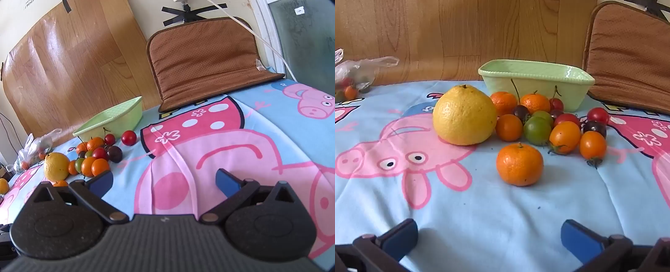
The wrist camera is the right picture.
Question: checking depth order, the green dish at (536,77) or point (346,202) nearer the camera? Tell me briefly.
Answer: Point (346,202), by the look of it.

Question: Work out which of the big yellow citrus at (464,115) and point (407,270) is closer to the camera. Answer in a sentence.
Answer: Point (407,270) is in front.

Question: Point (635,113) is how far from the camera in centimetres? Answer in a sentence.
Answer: The depth is 31.2 centimetres.

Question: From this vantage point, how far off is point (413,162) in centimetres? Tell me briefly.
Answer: Around 17.9 centimetres.

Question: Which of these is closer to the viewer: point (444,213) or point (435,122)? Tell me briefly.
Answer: Looks like point (444,213).

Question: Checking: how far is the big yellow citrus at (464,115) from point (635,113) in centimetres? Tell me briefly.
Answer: Straight line: 26.8 centimetres.

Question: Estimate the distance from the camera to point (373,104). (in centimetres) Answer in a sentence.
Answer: It's roughly 30.9 centimetres from the lens.

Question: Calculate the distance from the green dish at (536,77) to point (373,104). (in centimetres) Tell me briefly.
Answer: roughly 24.0 centimetres

